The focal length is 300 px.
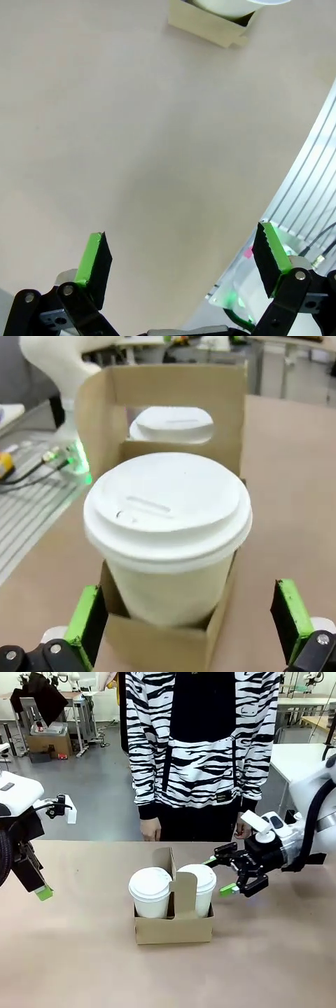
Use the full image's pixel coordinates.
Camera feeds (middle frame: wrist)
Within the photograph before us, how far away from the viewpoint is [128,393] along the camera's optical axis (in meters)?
0.17

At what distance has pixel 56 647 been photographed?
0.294ft

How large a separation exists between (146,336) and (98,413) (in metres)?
2.29

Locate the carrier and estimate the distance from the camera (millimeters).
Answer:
(158, 642), 198 millimeters

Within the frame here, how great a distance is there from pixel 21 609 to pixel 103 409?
0.24m

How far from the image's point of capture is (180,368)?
0.16 metres

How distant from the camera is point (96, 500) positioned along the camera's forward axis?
145mm

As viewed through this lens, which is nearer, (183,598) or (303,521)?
(183,598)

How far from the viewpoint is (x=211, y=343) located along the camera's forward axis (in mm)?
1816

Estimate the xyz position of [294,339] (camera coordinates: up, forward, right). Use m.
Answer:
(1.009, 1.553, 0.769)

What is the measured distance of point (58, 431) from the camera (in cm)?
71.7

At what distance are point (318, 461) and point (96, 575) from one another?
409mm

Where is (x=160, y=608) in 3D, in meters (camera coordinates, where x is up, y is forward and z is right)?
(-0.060, 0.169, -0.004)

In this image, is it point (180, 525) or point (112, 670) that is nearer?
point (180, 525)

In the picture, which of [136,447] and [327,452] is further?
[327,452]

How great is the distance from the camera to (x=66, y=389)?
0.62 meters

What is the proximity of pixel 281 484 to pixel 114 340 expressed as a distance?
501 mm

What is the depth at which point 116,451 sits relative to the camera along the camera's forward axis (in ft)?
0.64
